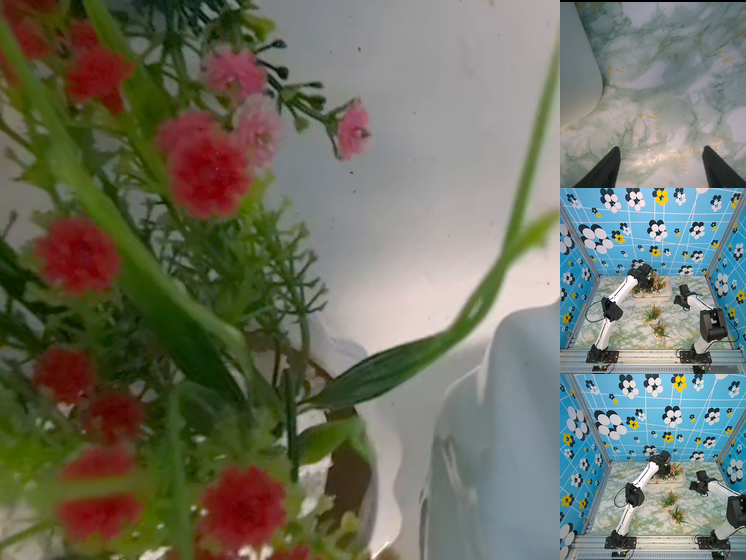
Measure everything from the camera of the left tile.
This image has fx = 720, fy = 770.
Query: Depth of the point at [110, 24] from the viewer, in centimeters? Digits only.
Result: 11.0
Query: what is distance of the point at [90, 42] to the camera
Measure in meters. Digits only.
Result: 0.111
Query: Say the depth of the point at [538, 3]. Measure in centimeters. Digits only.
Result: 25.4
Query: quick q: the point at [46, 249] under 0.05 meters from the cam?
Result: No
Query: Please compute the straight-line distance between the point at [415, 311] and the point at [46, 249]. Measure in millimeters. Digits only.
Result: 172
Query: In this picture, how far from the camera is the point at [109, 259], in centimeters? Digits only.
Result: 9.9
